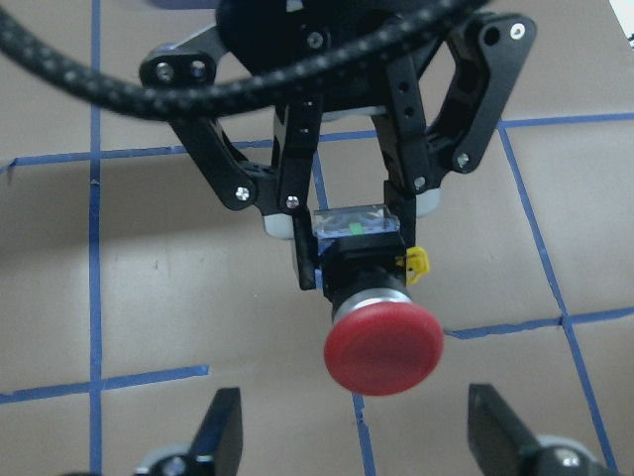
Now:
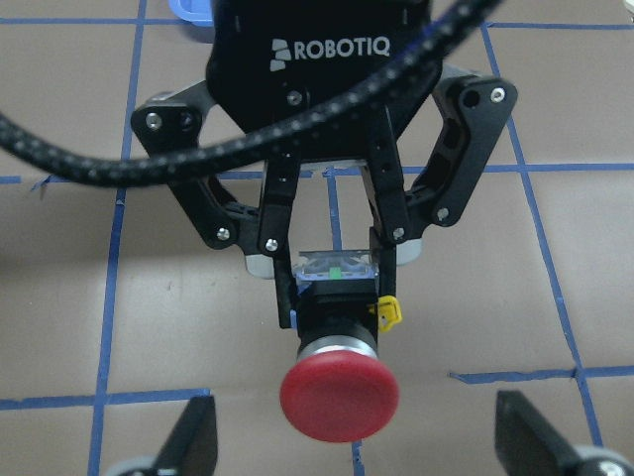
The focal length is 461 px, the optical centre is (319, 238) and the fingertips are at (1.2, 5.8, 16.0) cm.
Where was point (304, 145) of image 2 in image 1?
[327, 87]
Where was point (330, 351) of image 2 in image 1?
[373, 304]
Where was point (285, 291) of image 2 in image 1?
[305, 251]
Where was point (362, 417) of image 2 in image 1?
[408, 369]
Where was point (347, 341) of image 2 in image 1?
[385, 293]
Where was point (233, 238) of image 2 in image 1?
[252, 198]
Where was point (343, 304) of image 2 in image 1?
[370, 259]
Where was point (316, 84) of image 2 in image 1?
[337, 25]
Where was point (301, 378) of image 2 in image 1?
[347, 334]
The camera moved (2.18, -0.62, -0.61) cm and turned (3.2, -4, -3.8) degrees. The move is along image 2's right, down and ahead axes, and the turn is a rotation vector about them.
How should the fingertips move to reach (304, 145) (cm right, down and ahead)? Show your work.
Same point in image 1: (327, 87)
Lens distortion: small
Corrected for the turn = (327, 87) rotated by (-3.2, 4, 3.8) degrees = (368, 116)
Disparity in x = 368 − 304 = 64 px
Pixels from centre = 368 − 319 = 49 px
Depth = (focal length × move right − pixels from centre × move ahead) / disparity = (461 × 2.18 − 49 × (-0.61)) / 64 = (1004.98 − (-29.89)) / 64 = 1034.87 / 64 = 16.2 cm
Right of the camera = (x − centre x) × depth / focal length = (304 − 319) × 16.2 / 461 = -0.5 cm
Down from the camera = (y − centre y) × depth / focal length = (145 − 238) × 16.2 / 461 = -3.3 cm
From the fingertips = (right, down, depth) − fingertips = (-0.5, -3.3, 16.2) − (1.2, 5.8, 16.0) = (-1.7, -9.1, 0.2) cm
Between the fingers? no
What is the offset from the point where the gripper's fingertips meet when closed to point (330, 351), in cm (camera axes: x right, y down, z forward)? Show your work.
Same point in image 1: (373, 304)
Lens distortion: small
Corrected for the turn = (373, 304) rotated by (-3.2, 4, 3.8) degrees = (401, 336)
Disparity in x = 401 − 330 = 71 px
Pixels from centre = 401 − 319 = 82 px
Depth = (focal length × move right − pixels from centre × move ahead) / disparity = (461 × 2.18 − 82 × (-0.61)) / 71 = (1004.98 − (-50.02)) / 71 = 1055 / 71 = 14.9 cm
Right of the camera = (x − centre x) × depth / focal length = (330 − 319) × 14.9 / 461 = 0.4 cm
Down from the camera = (y − centre y) × depth / focal length = (351 − 238) × 14.9 / 461 = 3.7 cm
From the fingertips = (right, down, depth) − fingertips = (0.4, 3.7, 14.9) − (1.2, 5.8, 16.0) = (-0.8, -2.1, -1.1) cm
Between the fingers? no
